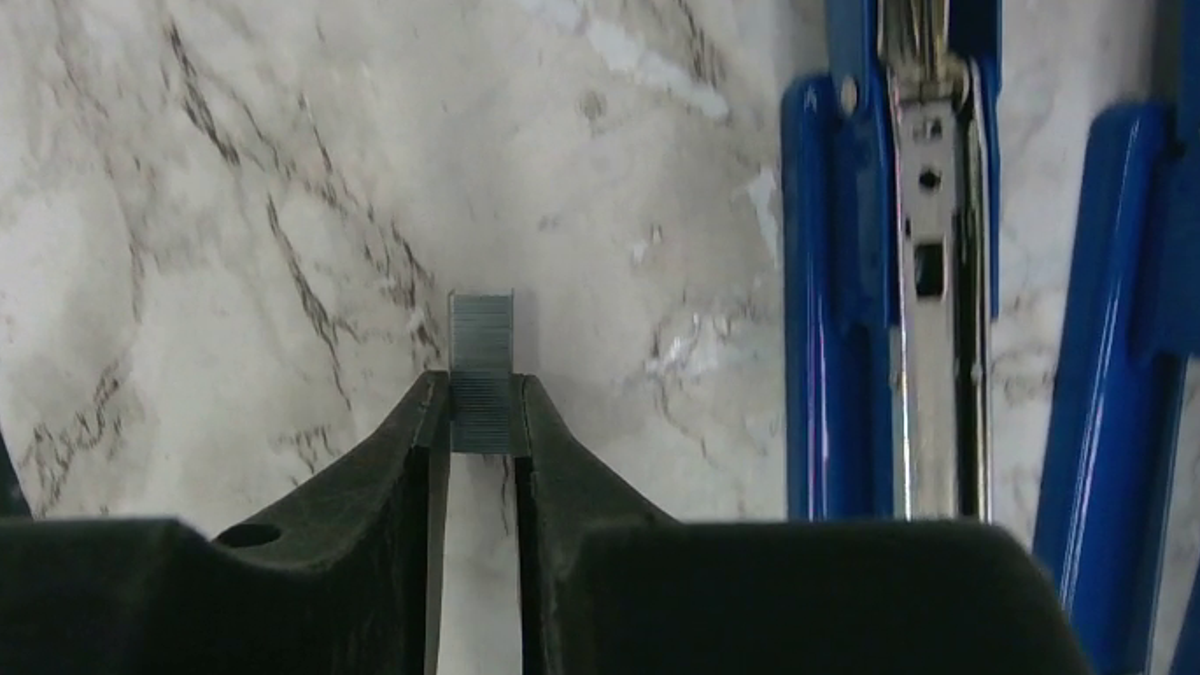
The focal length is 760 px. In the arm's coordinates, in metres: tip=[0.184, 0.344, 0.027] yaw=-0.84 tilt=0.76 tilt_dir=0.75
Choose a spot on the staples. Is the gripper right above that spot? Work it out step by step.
Staples: pixel (480, 349)
Spot straight below the gripper: (488, 375)
Error right in the picture ≈ -0.002 m
Error up in the picture ≈ 0.006 m
Picture right, in the arm's axes = (cos(yaw), sin(yaw)) = (cos(-0.84), sin(-0.84)) = (0.667, -0.745)
Picture up, in the arm's axes = (-sin(yaw), cos(yaw)) = (0.745, 0.667)
Move = error right × picture right + error up × picture up = -0.002 × (0.667, -0.745) + 0.006 × (0.745, 0.667) = (0.003, 0.005) m
Target = tip + move = (0.184, 0.344) + (0.003, 0.005) = (0.187, 0.349) m
Length of the move = √(0.003² + 0.005²) = 0.006 m
Lined up (within 0.02 m)? 0.006 < 0.02, so yes
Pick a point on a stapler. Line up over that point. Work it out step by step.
Stapler: pixel (825, 307)
Spot straight below the gripper: (488, 375)
Error right in the picture ≈ 0.067 m
Error up in the picture ≈ 0.015 m
Picture right, in the arm's axes = (cos(yaw), sin(yaw)) = (cos(-0.84), sin(-0.84)) = (0.667, -0.745)
Picture up, in the arm's axes = (-sin(yaw), cos(yaw)) = (0.745, 0.667)
Move = error right × picture right + error up × picture up = 0.067 × (0.667, -0.745) + 0.015 × (0.745, 0.667) = (0.056, -0.040) m
Target = tip + move = (0.184, 0.344) + (0.056, -0.040) = (0.240, 0.304) m
Length of the move = √(0.056² + (-0.040)²) = 0.069 m
Lined up before moving (within 0.02 m)? 0.069 ≥ 0.02, so no
